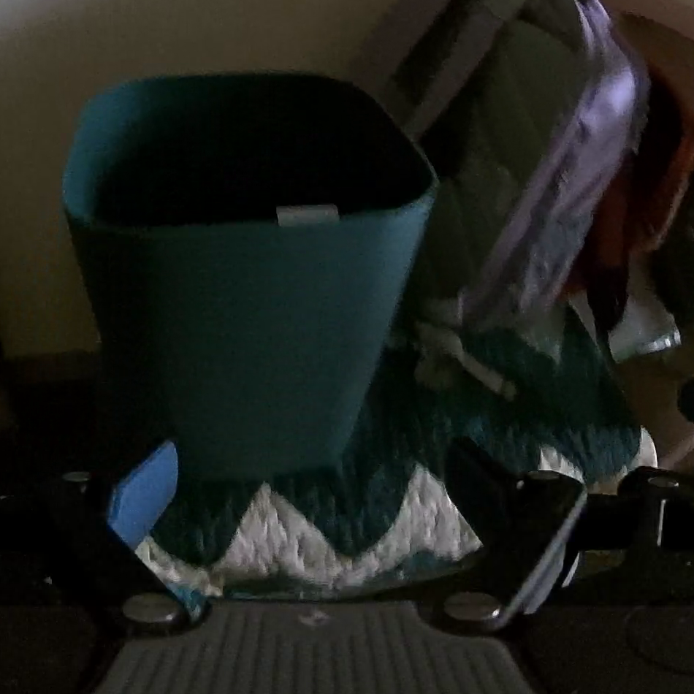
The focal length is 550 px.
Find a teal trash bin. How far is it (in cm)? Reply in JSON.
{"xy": [263, 223], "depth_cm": 26.3}
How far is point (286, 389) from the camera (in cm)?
37.5
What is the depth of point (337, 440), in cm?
46.5
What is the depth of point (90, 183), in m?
0.379
